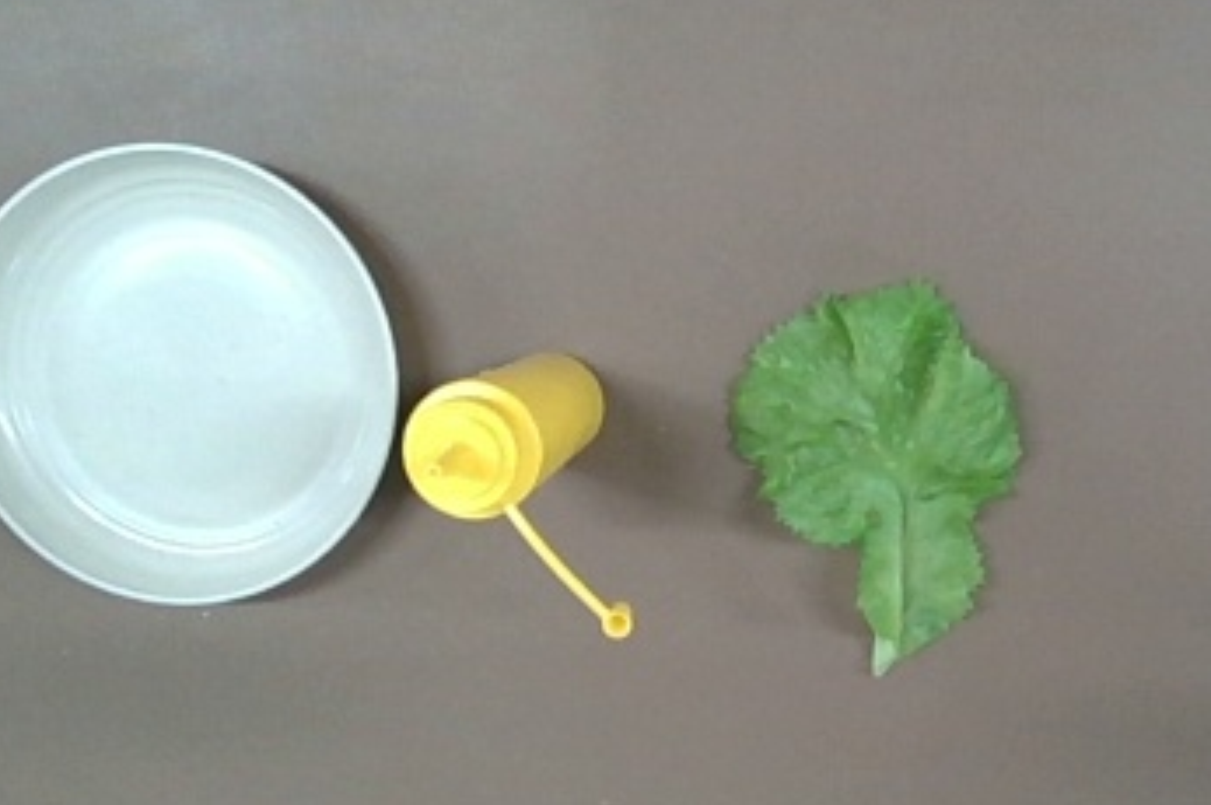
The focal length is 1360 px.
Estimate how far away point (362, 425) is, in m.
0.591
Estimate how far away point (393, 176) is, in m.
0.586
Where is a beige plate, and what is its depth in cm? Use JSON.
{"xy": [169, 372], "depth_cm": 59.7}
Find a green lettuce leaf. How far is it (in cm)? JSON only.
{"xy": [883, 432], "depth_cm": 58.0}
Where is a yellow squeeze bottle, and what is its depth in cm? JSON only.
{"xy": [505, 432], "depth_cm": 44.8}
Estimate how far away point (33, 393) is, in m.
0.595
